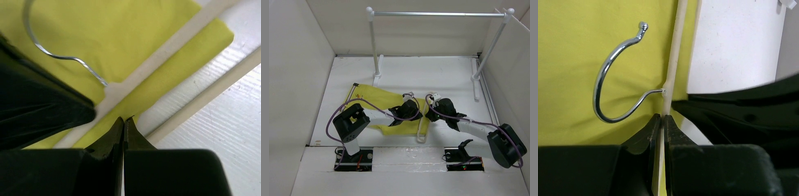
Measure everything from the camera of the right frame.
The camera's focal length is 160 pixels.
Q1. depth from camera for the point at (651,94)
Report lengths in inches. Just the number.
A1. 6.6

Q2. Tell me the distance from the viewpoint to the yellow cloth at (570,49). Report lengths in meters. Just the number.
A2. 0.115

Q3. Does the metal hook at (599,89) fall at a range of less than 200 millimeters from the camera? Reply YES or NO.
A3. YES

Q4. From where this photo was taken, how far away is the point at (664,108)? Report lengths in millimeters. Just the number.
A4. 164

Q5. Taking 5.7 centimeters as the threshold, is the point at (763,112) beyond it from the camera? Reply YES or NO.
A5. YES

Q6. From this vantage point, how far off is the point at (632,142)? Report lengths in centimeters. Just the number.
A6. 8.3

